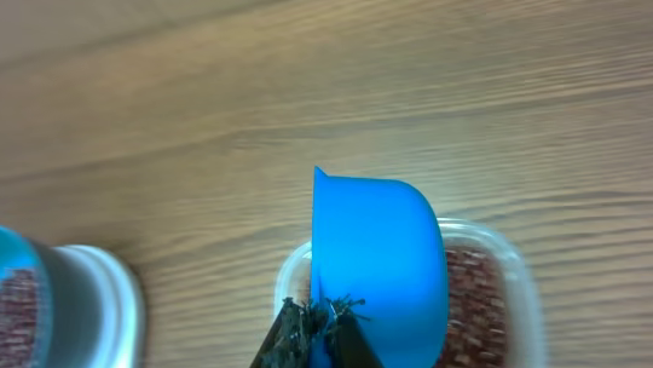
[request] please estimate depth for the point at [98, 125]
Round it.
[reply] ~44 centimeters.
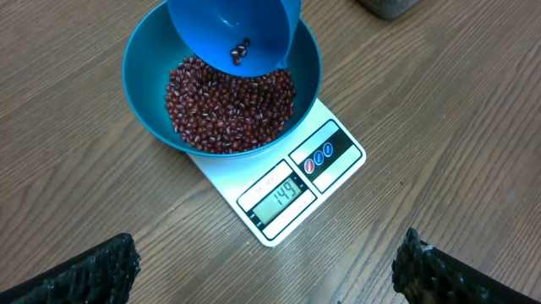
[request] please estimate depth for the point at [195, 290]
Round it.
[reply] ~27 centimeters.
